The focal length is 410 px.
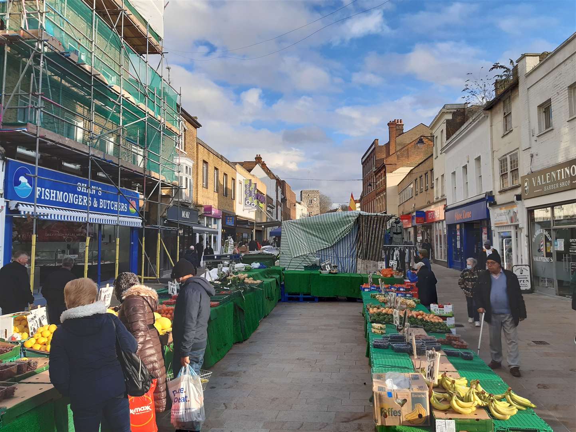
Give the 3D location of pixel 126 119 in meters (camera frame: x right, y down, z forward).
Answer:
(-6.91, -4.12, 17.70)

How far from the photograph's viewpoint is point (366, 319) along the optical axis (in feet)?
29.8

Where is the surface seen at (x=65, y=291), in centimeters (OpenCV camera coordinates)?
(-176, 60, 328)

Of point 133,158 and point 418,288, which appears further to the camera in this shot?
point 133,158

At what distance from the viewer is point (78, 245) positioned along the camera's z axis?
53.2ft

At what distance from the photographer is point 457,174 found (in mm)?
24083

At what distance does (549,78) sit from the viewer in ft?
44.8

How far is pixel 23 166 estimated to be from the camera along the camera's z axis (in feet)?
34.9

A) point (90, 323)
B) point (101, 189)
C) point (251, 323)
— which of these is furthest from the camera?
point (101, 189)

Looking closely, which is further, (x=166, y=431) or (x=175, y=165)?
(x=175, y=165)

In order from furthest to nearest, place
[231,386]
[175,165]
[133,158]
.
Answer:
[175,165] > [133,158] > [231,386]

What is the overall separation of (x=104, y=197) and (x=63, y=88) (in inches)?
153

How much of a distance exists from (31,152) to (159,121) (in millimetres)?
7544

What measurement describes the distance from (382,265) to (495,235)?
22.9 ft

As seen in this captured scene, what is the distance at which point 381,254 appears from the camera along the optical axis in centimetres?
1603

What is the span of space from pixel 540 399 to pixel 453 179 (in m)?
21.6

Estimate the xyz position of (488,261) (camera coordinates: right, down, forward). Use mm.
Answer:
(3380, 773, 6978)

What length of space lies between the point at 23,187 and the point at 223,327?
6816 millimetres

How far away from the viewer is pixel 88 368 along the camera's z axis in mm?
3220

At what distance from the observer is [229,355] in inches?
321

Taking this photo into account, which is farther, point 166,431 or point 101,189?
point 101,189

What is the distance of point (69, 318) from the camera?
3228 millimetres

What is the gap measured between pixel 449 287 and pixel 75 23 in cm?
1760
